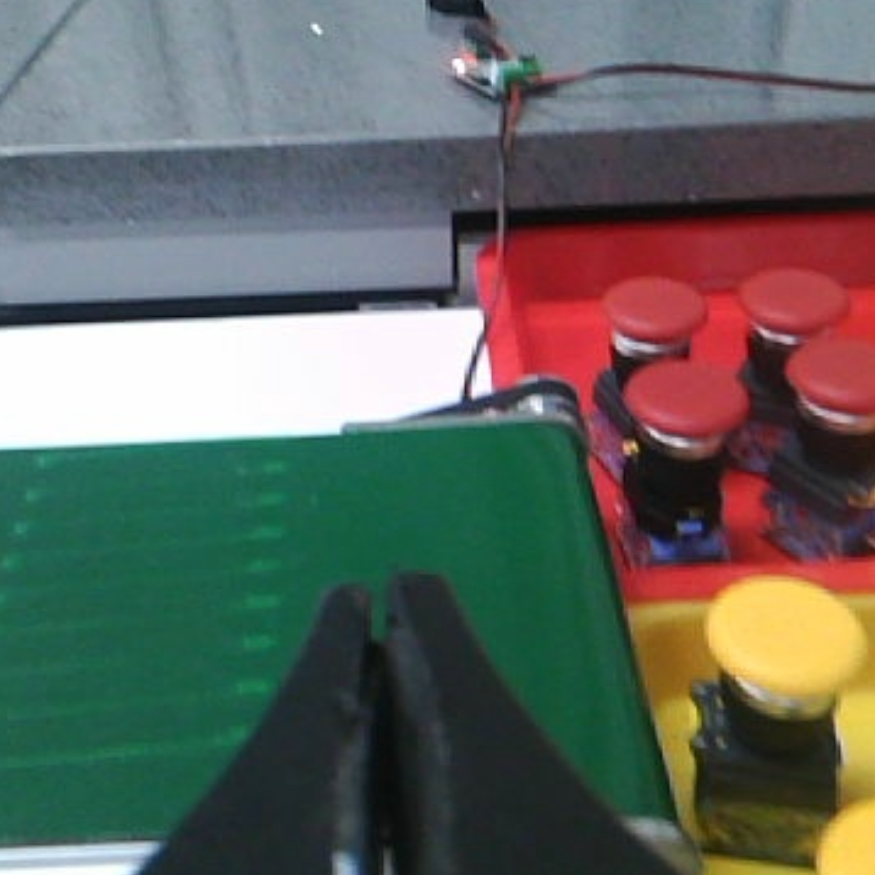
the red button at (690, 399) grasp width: 1.5 inches.
